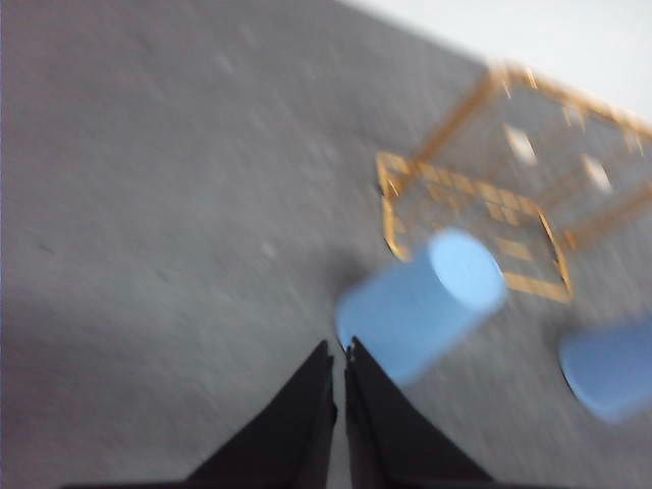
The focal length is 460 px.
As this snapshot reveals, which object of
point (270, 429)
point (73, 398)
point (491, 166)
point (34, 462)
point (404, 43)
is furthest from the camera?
point (404, 43)

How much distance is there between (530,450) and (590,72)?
0.67m

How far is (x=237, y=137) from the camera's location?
17.16 inches

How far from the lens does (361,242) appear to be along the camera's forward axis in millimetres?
426

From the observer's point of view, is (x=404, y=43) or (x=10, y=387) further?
(x=404, y=43)

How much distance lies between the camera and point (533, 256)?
52.7cm

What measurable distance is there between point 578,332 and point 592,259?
5.33 inches

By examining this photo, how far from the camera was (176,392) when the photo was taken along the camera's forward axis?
0.29 metres

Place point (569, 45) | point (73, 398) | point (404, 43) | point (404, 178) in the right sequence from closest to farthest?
1. point (73, 398)
2. point (404, 178)
3. point (404, 43)
4. point (569, 45)

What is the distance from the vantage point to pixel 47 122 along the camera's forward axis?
0.36 metres

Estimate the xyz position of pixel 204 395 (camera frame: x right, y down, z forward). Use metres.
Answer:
(-0.085, 0.096, 0.293)

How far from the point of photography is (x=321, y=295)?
0.37m

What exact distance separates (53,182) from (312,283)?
7.94 inches

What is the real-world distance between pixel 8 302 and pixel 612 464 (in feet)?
1.58

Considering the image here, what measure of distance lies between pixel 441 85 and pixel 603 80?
33.5 cm

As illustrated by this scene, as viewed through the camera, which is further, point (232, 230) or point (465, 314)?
point (232, 230)

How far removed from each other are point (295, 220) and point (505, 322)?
0.738 feet

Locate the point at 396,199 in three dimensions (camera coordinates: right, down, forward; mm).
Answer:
(60, -46, 481)

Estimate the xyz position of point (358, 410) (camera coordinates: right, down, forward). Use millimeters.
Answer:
(4, 33, 93)

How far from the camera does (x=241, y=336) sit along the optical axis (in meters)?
0.33

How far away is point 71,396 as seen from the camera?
0.26 meters

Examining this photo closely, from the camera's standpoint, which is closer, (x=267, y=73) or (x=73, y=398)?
(x=73, y=398)

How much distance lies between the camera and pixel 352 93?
0.56 meters
